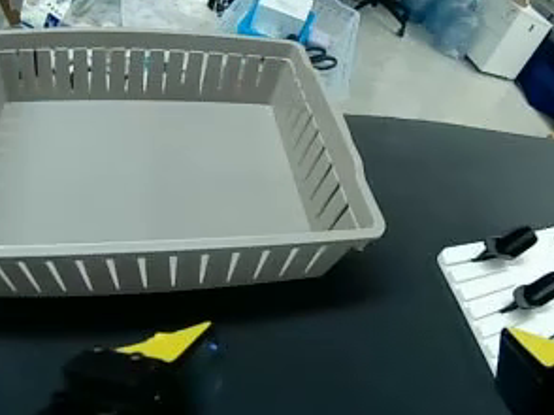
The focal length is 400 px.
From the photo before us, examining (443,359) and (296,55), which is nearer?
(443,359)

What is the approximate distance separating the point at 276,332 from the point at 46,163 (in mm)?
250

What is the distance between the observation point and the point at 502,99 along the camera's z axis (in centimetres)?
243.1

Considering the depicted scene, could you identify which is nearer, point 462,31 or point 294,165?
point 294,165

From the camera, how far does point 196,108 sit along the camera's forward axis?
0.412 m

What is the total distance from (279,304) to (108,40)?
0.288m

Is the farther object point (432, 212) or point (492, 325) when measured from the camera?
point (432, 212)

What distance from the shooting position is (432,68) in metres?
2.374

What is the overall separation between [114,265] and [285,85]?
27.3 cm

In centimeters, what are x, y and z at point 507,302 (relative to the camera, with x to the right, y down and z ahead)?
(22.0, 9.8, 33.3)

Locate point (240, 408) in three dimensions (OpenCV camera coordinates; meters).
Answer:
(-0.030, 0.133, 0.242)

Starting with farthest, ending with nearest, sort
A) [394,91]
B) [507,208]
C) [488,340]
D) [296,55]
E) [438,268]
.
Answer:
1. [394,91]
2. [507,208]
3. [296,55]
4. [438,268]
5. [488,340]

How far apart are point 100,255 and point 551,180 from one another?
0.607m

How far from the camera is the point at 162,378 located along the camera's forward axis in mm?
85

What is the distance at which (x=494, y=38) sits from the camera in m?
2.362

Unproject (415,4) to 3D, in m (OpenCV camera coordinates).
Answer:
(1.067, -1.658, 2.791)

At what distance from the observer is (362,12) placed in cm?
268.6

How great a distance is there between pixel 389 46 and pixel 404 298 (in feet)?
8.128

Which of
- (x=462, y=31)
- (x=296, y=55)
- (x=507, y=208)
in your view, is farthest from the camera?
(x=462, y=31)

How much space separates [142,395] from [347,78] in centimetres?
62.2

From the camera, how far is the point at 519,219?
1.401ft

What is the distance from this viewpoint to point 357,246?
0.271 metres

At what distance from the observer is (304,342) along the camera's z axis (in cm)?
28.2
